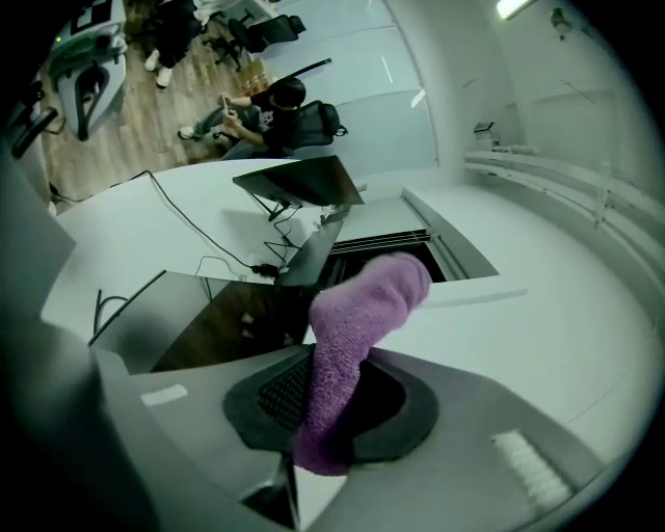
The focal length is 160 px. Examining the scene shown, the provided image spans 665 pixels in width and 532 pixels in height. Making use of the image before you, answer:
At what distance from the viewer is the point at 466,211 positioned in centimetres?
106.1

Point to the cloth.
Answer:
(362, 324)

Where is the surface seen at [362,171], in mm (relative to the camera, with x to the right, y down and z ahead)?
(474, -1499, 2268)

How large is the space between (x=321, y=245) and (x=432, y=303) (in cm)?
67.2

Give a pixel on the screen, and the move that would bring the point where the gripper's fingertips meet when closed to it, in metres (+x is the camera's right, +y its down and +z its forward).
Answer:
(224,318), offset (-0.102, 0.000, 0.031)

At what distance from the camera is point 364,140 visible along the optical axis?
77.72 inches

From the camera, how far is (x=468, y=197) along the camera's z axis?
1.357 m

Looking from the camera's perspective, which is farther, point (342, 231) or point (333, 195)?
point (342, 231)

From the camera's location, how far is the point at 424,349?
398 millimetres

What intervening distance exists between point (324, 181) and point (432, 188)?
2274 mm

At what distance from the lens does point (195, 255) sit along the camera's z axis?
16.11 inches

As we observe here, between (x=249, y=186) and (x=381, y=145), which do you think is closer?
(x=249, y=186)

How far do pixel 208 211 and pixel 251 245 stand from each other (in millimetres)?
237

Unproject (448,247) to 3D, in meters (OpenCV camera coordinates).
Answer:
(0.847, -0.133, 0.995)

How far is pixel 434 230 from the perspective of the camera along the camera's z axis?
1.233 metres

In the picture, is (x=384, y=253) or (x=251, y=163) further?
(x=384, y=253)

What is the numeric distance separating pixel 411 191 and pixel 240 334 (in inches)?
94.92

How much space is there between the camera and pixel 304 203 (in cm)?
77.0

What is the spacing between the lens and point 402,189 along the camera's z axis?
2.291 metres
